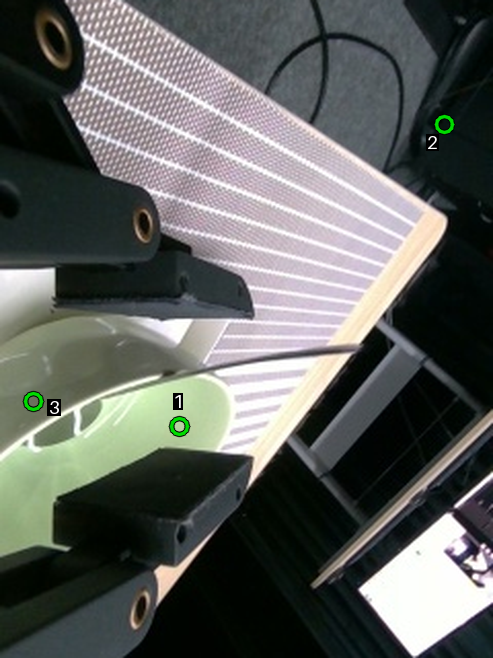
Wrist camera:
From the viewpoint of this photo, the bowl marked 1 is twenty-three centimetres away.
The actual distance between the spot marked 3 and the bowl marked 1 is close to ten centimetres.
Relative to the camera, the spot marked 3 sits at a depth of fourteen centimetres.
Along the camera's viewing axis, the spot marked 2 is one hundred forty-one centimetres out.
